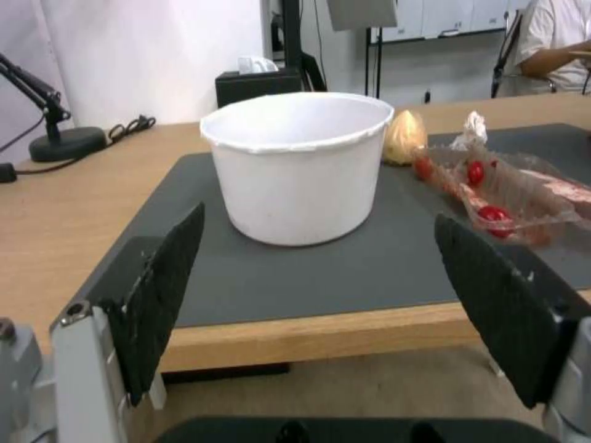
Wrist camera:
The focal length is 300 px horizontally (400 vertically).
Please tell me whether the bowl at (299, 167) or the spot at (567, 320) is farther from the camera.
the bowl at (299, 167)
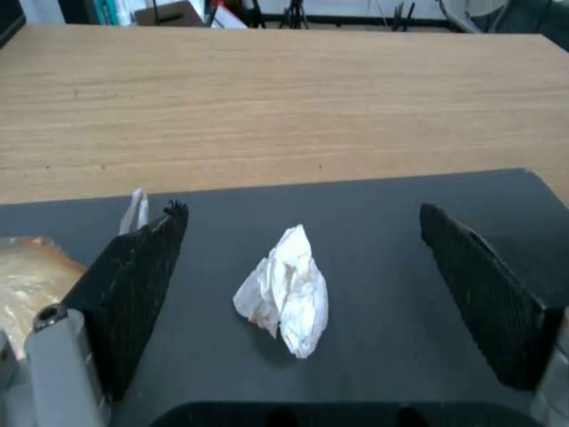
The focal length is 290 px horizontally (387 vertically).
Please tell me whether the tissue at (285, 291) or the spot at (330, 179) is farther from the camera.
the spot at (330, 179)
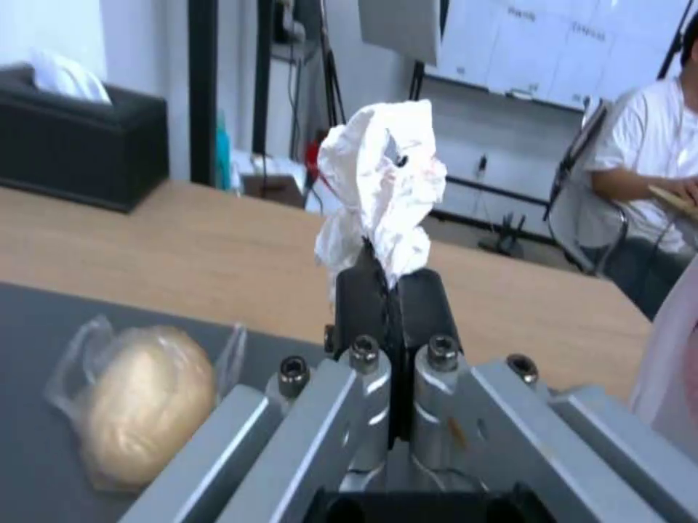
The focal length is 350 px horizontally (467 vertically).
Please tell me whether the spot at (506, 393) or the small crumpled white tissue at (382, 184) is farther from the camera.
the small crumpled white tissue at (382, 184)
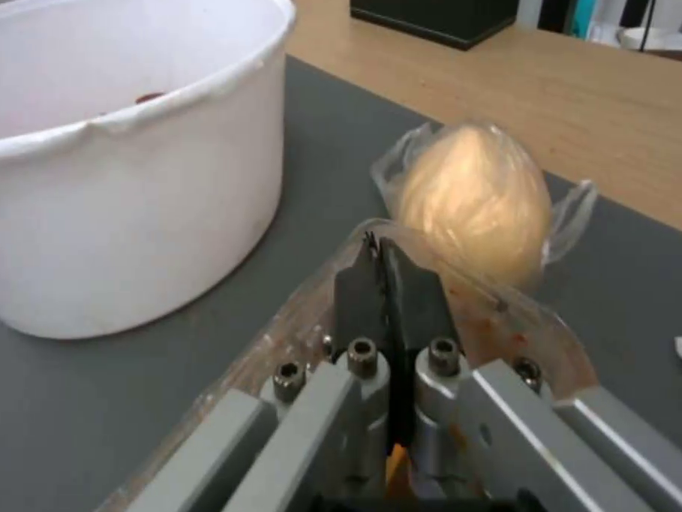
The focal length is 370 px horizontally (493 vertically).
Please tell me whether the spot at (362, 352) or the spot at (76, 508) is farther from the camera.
the spot at (76, 508)
